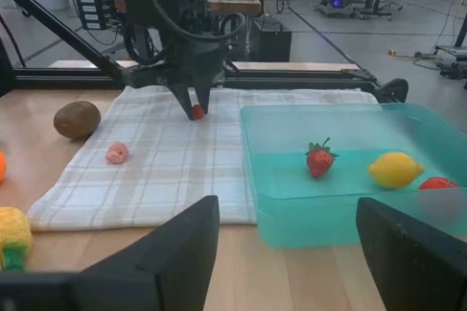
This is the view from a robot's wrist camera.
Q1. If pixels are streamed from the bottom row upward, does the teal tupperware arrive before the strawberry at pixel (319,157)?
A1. yes

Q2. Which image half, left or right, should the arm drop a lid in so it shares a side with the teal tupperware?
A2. right

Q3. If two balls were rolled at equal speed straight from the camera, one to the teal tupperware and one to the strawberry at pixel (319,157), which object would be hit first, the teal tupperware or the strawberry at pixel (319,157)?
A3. the teal tupperware

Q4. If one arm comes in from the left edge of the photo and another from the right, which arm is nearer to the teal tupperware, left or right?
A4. right

